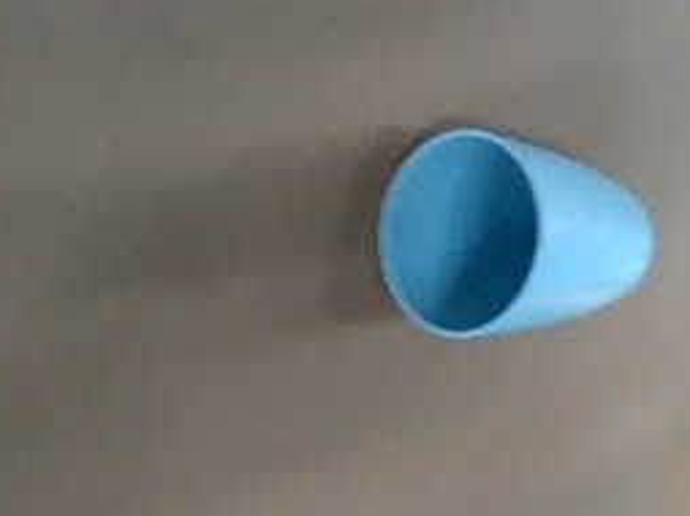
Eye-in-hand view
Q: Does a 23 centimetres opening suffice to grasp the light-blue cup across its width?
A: yes
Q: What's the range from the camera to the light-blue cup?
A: 46.2 centimetres
